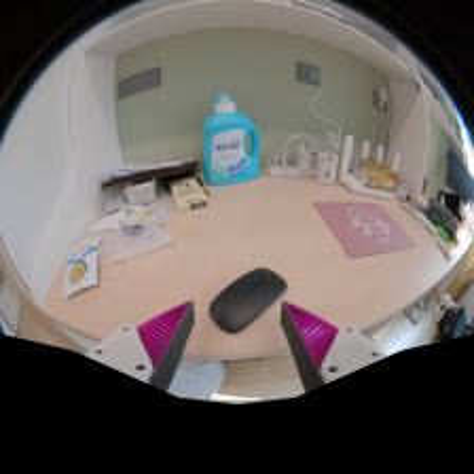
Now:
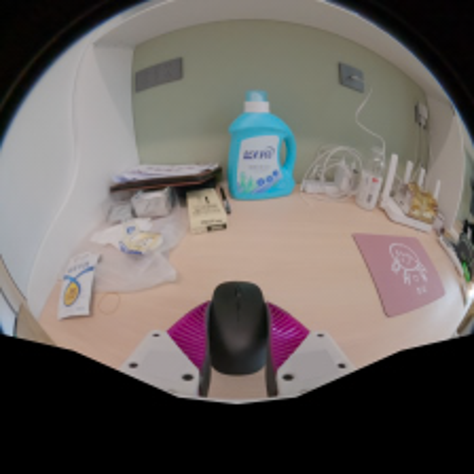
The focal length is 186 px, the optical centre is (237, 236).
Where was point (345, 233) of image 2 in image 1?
[308, 203]
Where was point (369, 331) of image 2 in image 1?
[335, 266]
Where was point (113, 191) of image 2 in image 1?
[104, 187]
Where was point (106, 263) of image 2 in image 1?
[108, 242]
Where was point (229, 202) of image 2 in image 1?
[206, 187]
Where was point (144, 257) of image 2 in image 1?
[143, 230]
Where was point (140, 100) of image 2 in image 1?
[123, 106]
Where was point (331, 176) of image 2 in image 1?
[293, 160]
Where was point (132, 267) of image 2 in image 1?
[132, 241]
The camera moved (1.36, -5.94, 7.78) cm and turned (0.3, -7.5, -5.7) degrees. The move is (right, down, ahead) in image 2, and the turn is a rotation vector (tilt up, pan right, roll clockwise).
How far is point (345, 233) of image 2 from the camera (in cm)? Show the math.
Match in image 1: (308, 203)
Lens distortion: too large to triangulate
Depth ≈ 34.9 cm
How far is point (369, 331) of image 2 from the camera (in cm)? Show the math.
Match in image 1: (335, 266)
Lens distortion: too large to triangulate
Depth ≈ 17.8 cm
